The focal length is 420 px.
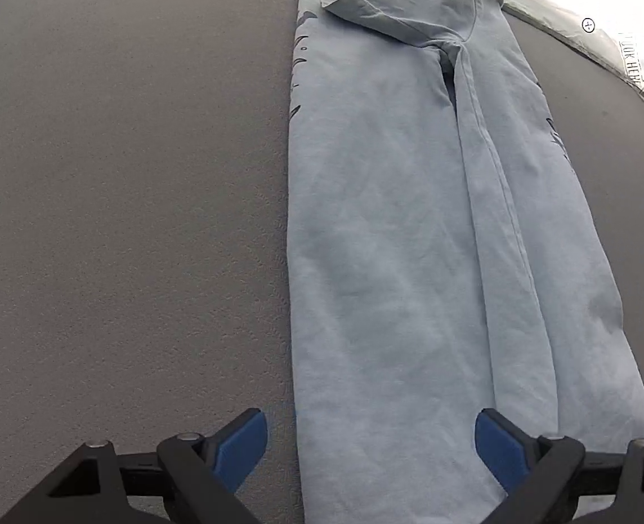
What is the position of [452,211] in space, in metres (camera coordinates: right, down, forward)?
(0.080, -0.033, 0.250)

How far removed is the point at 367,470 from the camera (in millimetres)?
163

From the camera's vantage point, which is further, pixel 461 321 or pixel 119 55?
pixel 119 55

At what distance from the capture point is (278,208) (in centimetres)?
22.0

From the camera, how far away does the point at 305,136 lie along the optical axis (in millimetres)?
239

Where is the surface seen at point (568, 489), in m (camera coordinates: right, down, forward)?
(0.052, 0.047, 0.068)

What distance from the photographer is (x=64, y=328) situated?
0.159 metres

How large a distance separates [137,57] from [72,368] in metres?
0.211

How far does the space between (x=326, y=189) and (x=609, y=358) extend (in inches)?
8.25

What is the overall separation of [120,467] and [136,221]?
13.6cm

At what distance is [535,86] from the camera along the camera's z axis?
370mm

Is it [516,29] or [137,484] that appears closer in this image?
[137,484]

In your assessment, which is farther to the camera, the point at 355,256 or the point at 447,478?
the point at 355,256

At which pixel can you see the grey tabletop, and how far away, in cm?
(107, 223), 18.8 cm

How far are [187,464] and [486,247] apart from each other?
213mm

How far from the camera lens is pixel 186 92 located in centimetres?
24.4

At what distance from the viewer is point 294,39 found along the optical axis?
302mm

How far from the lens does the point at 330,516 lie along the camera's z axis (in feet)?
0.488
